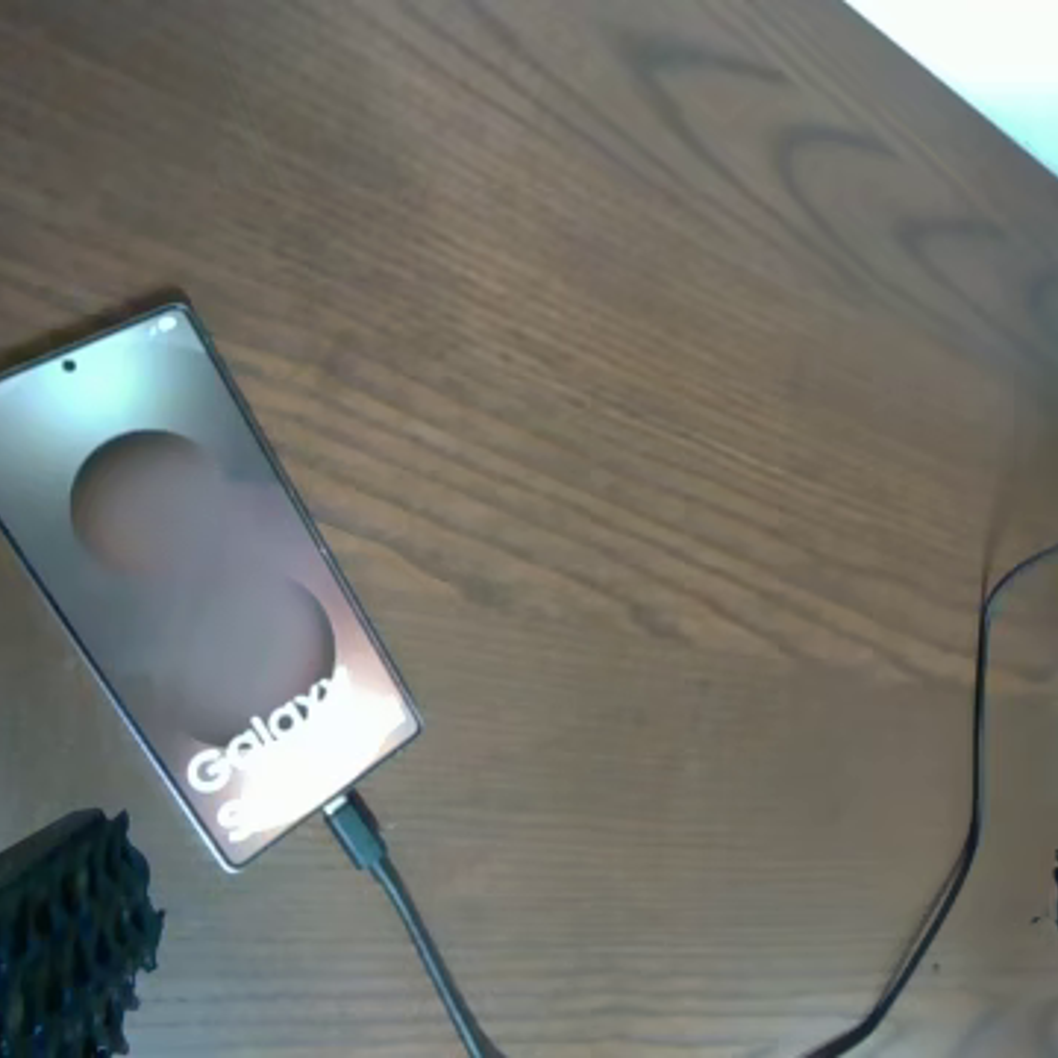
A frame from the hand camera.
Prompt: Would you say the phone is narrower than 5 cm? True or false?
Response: False

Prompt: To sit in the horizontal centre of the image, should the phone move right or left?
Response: Right

